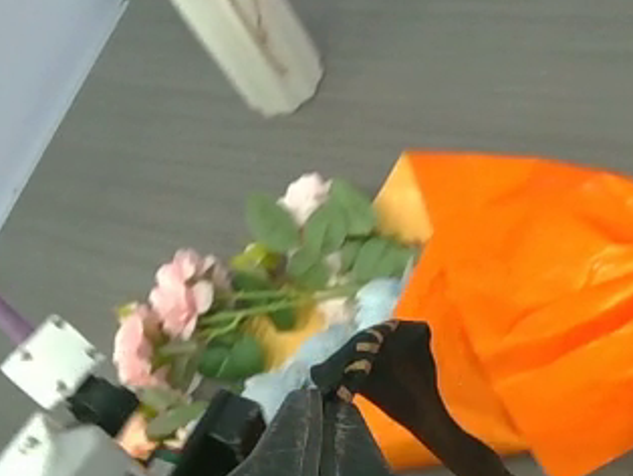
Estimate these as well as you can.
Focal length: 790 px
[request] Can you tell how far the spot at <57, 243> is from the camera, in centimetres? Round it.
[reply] 82 centimetres.
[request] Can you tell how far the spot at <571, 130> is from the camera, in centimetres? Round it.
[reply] 63 centimetres.
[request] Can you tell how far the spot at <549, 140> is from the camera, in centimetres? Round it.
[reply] 63 centimetres.
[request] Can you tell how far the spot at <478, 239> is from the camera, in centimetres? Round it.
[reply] 55 centimetres.
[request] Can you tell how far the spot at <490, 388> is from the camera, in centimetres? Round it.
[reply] 49 centimetres.
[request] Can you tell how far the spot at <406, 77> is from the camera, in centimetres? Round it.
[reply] 73 centimetres.
